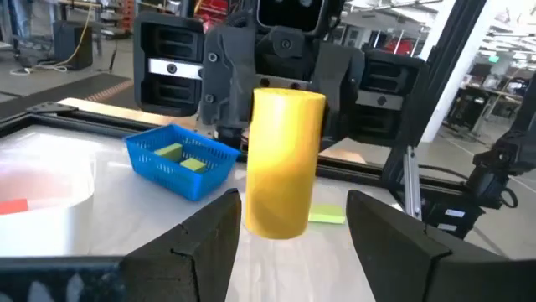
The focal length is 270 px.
### Approaching the green block at pixel (324, 213) to sweep it over to the yellow-green block at pixel (194, 163): come at it from the left or right, in camera terms?
right

### If you listed the objects in the order a Hebrew reader scans a line, which comes first, the yellow-green block at pixel (194, 163) or the green block at pixel (324, 213)?
the green block

